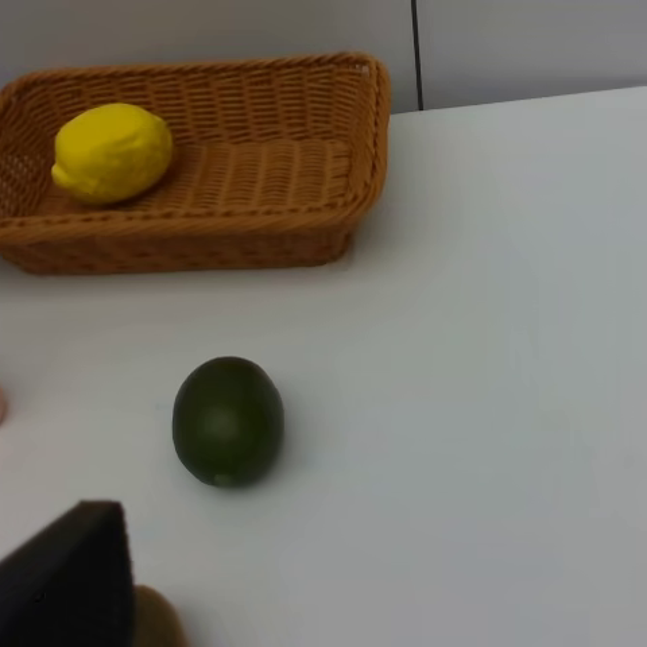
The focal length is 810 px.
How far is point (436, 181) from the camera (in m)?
0.605
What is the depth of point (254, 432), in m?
0.411
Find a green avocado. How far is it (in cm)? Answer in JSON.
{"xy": [227, 411], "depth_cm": 41.1}
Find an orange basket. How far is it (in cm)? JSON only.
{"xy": [275, 175], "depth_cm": 62.4}
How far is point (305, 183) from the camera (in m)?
0.614
